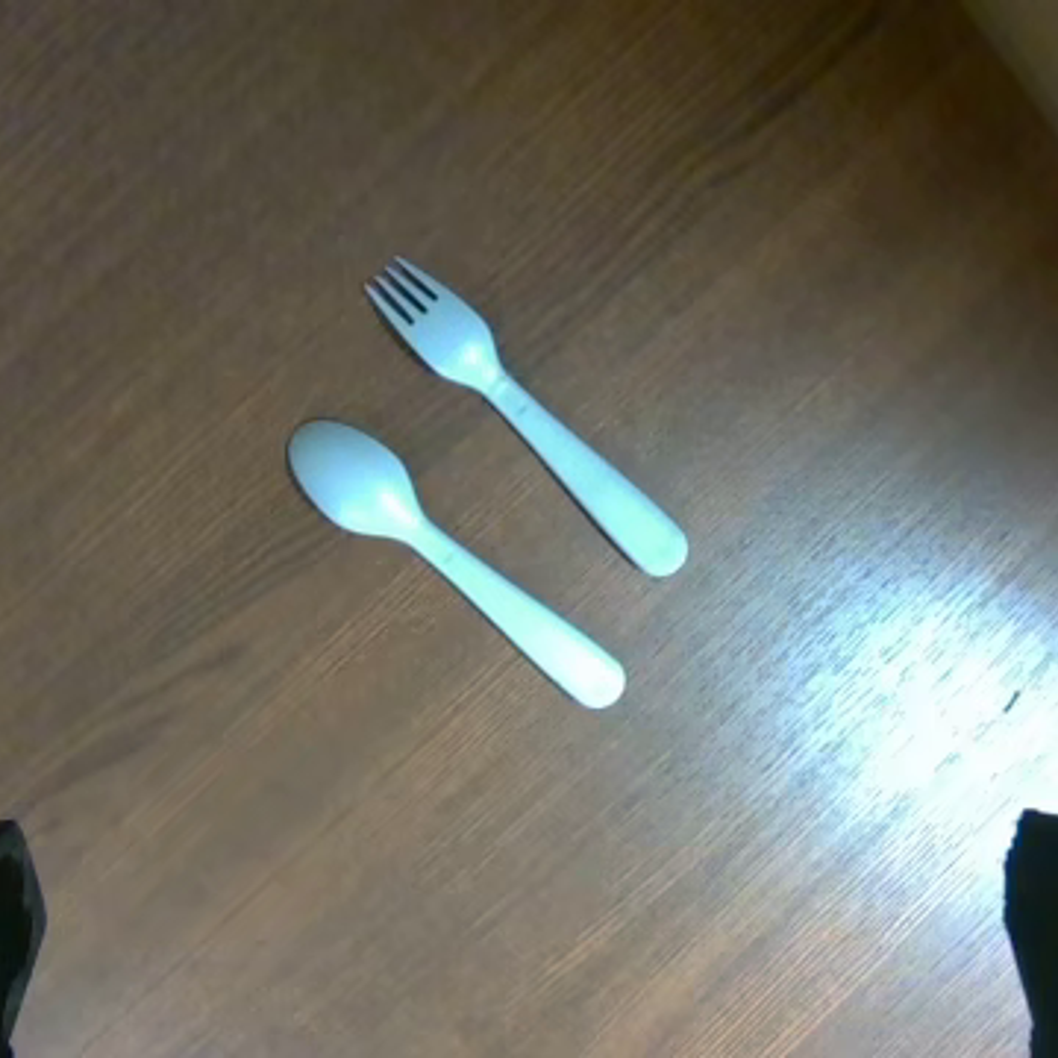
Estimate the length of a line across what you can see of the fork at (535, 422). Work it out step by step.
True size ≈ 15.9 cm
Endpoints: (384, 271), (679, 566)
Apparent size = √((679 - 384)² + (566 - 271)²) = 417 px
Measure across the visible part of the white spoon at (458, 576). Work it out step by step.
True size ≈ 15.7 cm
Endpoints: (301, 430), (598, 707)
Apparent size = √((598 - 301)² + (707 - 430)²) = 406 px
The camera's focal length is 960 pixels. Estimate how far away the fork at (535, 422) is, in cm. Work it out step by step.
Depth = focal length · true size / apparent size = 960 · 15.9 / 417 = 36.6 cm
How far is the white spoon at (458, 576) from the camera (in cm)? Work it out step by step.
Depth = focal length · true size / apparent size = 960 · 15.7 / 406 = 37.1 cm
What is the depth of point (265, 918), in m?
0.375
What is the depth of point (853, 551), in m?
0.388
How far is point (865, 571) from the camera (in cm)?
38.9
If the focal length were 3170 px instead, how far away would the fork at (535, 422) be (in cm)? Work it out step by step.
Depth = focal length · true size / apparent size = 3170 · 15.9 / 417 = 120.9 cm
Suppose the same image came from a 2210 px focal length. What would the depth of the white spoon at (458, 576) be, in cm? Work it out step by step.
Depth = focal length · true size / apparent size = 2210 · 15.7 / 406 = 85.5 cm
